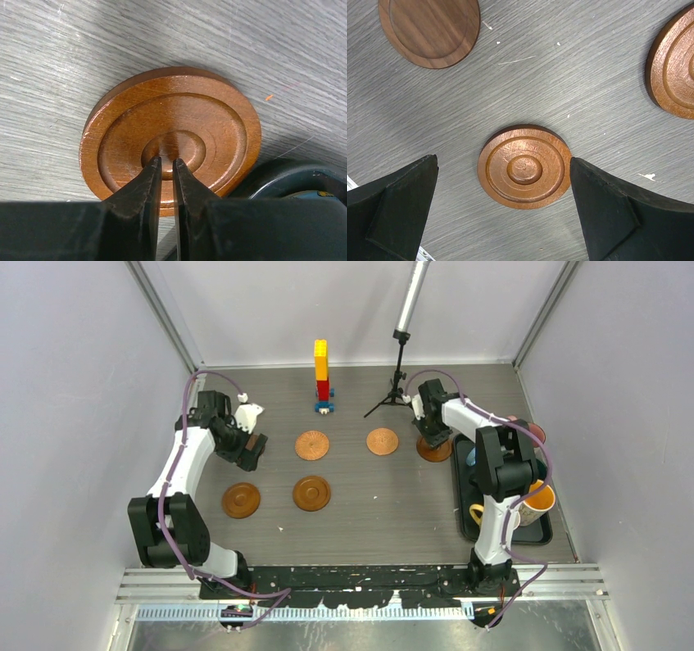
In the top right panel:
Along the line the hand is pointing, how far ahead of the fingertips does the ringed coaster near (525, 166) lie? Still 5.9 centimetres.
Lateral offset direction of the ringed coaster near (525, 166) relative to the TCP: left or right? Easy: right.
